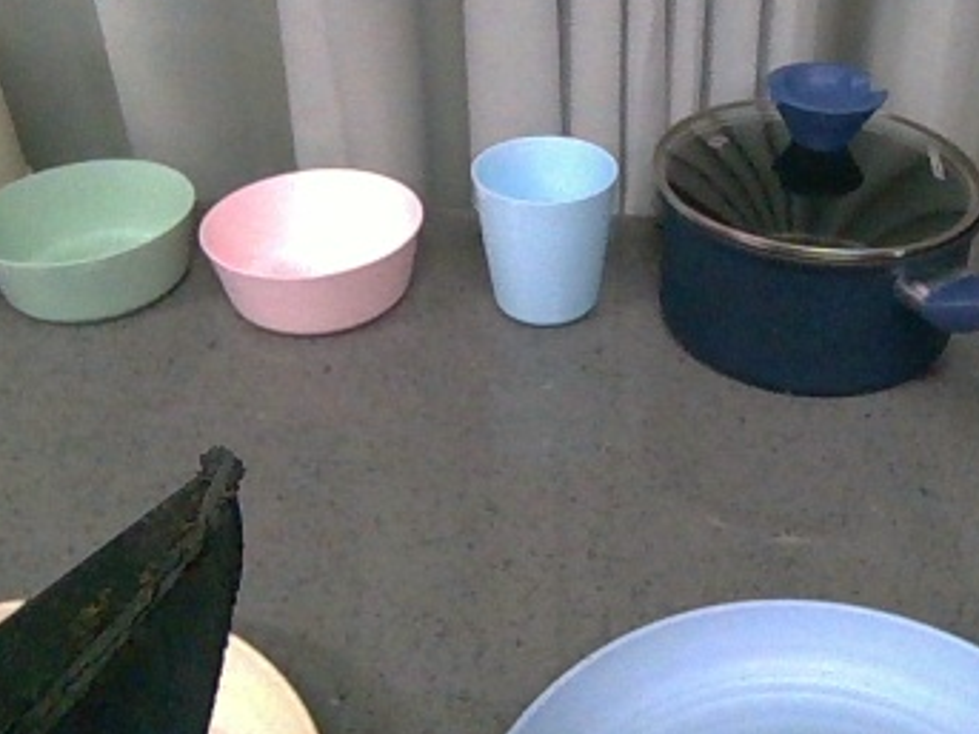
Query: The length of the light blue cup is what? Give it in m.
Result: The longest visible dimension of the light blue cup is 0.10 metres.
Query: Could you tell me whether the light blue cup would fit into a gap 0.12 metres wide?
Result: Yes.
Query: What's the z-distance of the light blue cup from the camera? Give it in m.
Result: From the lens, the light blue cup is about 0.58 metres away.
